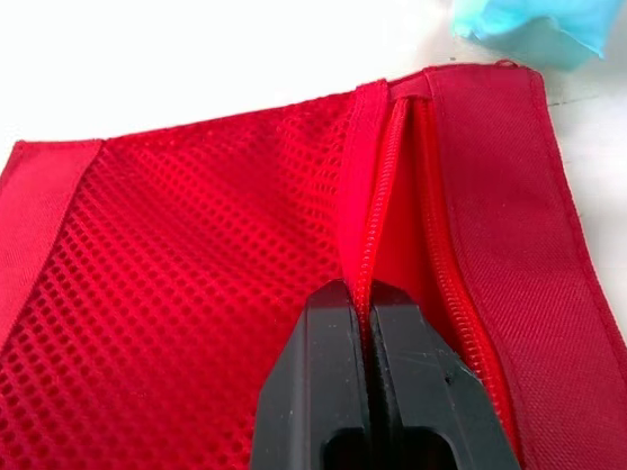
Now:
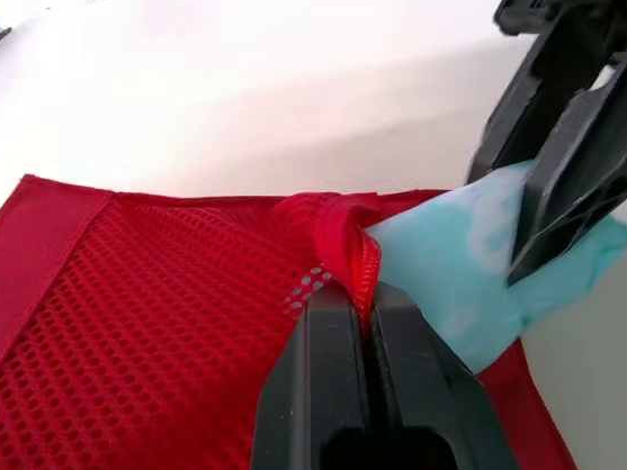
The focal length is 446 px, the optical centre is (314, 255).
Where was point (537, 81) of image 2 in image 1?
out of view
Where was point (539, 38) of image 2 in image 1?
out of view
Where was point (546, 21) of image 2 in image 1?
out of view
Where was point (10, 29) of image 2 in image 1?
out of view
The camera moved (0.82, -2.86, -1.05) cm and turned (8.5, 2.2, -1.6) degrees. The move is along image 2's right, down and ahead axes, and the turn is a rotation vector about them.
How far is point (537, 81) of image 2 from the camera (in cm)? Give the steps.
In image 1: out of view, so can't triangulate
Depth ~ 12.7 cm
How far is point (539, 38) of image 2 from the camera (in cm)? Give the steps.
In image 1: out of view, so can't triangulate
Depth ~ 12.6 cm
